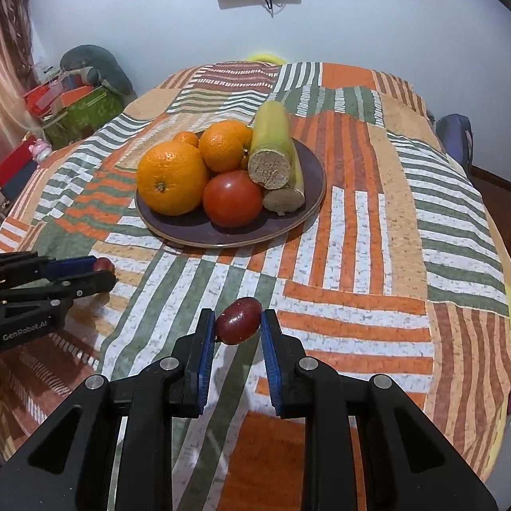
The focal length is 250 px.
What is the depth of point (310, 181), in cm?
21.9
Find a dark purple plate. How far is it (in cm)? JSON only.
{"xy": [193, 229], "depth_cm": 21.3}
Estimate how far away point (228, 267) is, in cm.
18.9
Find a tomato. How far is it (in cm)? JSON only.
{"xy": [232, 200], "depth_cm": 18.2}
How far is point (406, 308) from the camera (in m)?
0.146
